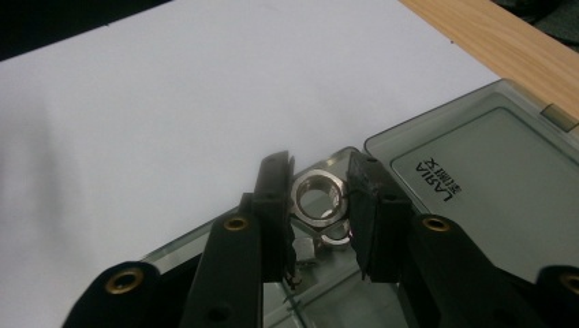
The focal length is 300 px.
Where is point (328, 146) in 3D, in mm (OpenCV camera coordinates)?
(27, -11, 203)

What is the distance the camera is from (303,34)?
263 mm

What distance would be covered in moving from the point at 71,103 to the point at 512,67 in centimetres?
37.1

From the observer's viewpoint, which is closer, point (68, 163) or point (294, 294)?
point (294, 294)

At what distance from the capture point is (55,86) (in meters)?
0.25

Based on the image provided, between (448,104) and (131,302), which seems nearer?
(131,302)

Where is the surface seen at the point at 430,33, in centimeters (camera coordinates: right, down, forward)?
(12.2, -11.2, 25.5)

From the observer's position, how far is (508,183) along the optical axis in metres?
0.18

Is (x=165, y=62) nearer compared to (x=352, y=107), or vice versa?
(x=352, y=107)

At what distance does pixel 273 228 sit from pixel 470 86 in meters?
0.22

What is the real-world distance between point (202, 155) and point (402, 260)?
163 millimetres

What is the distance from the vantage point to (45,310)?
163 mm

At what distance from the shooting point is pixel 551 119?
0.646 ft

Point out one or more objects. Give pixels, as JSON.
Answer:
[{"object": "silver hex nut", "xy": [327, 179]}]

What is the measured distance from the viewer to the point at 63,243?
7.14 inches

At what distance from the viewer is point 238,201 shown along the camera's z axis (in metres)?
0.19

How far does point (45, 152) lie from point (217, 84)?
0.14m

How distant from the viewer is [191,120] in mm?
223
